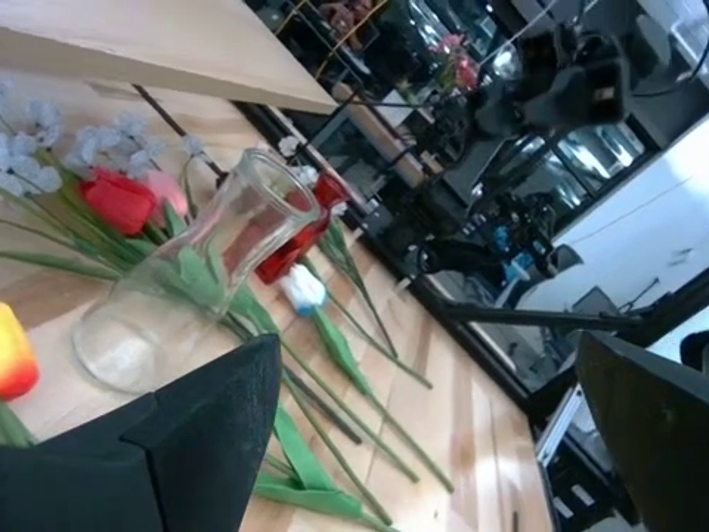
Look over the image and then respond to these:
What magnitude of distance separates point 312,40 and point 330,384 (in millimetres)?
4405

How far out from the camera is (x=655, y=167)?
442.4cm

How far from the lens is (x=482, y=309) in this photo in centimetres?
77.0

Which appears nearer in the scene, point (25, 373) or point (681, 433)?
point (681, 433)

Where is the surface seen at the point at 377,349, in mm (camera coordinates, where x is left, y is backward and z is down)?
(-27, -535, 93)

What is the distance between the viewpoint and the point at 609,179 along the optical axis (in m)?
4.641

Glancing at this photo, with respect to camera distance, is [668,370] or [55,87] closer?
[668,370]

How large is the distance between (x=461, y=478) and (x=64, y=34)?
1.540ft

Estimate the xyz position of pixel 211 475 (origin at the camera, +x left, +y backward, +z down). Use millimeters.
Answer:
(22, -75, 32)

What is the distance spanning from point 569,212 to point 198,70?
200.82 inches

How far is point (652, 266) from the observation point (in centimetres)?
463.6

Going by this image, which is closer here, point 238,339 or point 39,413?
point 39,413

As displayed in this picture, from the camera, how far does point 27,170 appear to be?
0.986 ft

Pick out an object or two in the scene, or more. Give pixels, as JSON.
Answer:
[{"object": "clear glass vase", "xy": [195, 274]}]

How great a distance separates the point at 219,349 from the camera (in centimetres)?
34.5

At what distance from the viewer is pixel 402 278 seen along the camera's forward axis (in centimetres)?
76.2

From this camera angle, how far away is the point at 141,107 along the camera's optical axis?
507mm

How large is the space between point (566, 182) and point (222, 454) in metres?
5.233
